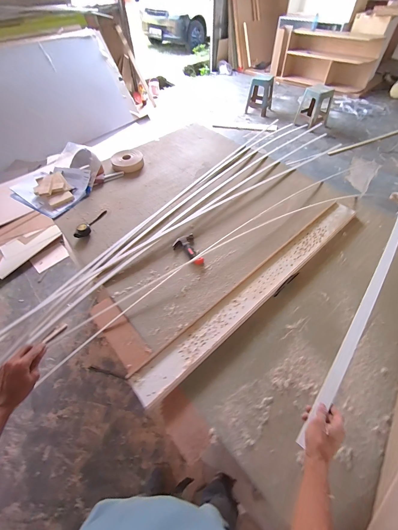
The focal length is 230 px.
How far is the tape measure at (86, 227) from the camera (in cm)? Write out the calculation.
Edges: (74, 232), (106, 214)
Physical size ≈ 17.4 cm
Size in pixels = sqrt((106 - 74)^2 + (232 - 214)^2) = 37 px
Depth = focal length * physical size / size in pixels = 230 * 17.4 / 37 = 108.2 cm
